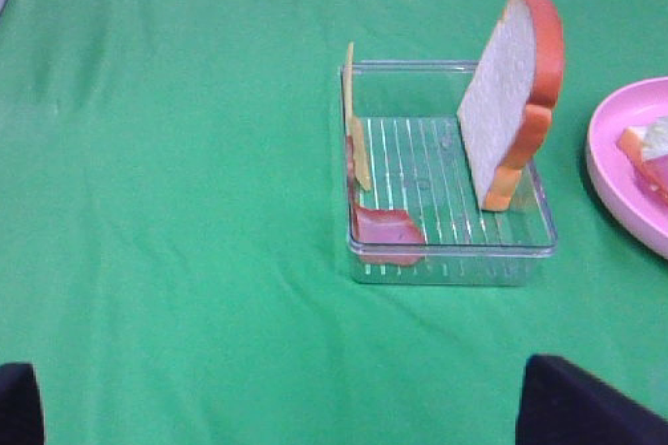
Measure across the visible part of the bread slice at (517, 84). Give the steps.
Real size ≈ 13.8 cm
Edge pixels: (474, 184), (553, 4)
Size in pixels = sqrt((553 - 474)^2 + (184 - 4)^2) = 197 px
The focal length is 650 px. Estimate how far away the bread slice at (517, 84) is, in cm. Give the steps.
Depth = focal length * real size / size in pixels = 650 * 13.8 / 197 = 45.5 cm
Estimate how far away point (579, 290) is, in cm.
45.7
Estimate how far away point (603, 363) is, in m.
0.42
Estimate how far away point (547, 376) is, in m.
0.11
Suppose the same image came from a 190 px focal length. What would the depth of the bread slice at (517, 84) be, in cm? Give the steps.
Depth = focal length * real size / size in pixels = 190 * 13.8 / 197 = 13.3 cm
